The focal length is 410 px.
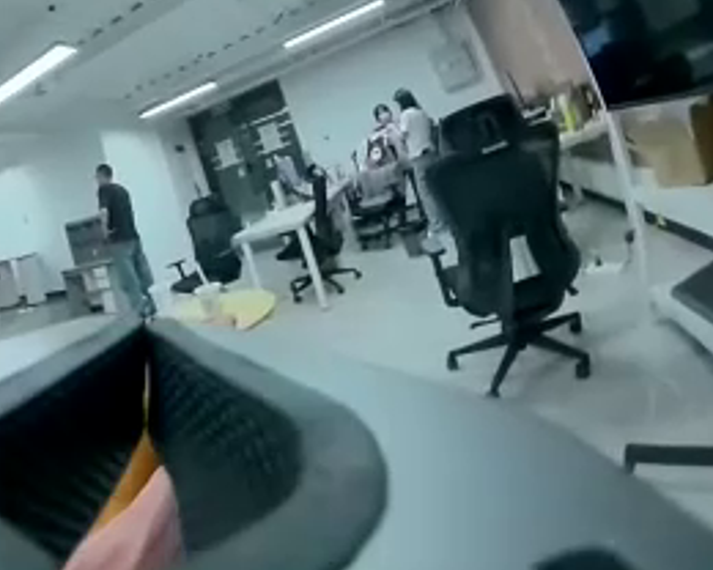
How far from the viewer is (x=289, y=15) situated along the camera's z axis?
3895mm

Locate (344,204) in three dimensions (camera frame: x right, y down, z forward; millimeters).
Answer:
(-118, -915, 5001)

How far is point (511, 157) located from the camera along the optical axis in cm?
148.5

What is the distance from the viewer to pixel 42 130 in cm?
321.9

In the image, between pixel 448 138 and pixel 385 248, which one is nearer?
pixel 448 138

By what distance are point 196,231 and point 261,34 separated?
2307 mm

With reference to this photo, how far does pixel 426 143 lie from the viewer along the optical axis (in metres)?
4.33

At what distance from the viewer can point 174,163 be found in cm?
412.7

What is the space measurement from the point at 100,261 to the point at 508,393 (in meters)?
4.04

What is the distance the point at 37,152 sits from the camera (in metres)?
3.43

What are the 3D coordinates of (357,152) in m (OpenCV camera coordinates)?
(0.074, -1.478, 4.817)

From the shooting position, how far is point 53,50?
72.10 inches

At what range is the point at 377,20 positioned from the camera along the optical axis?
437.2 centimetres

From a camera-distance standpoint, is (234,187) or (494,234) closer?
(494,234)

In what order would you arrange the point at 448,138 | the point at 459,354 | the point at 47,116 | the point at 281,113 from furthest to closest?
the point at 281,113 → the point at 47,116 → the point at 459,354 → the point at 448,138

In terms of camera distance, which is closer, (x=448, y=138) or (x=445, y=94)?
(x=448, y=138)

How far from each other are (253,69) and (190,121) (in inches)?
37.75

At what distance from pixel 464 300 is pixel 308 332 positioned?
148.7 centimetres

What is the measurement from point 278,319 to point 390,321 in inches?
37.79

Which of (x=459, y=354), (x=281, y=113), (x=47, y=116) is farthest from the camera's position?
(x=281, y=113)

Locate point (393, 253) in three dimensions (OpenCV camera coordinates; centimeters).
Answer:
(35.9, -29.6, 436.2)

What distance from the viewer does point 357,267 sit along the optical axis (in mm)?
4266

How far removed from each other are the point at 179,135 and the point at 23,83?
2173 mm
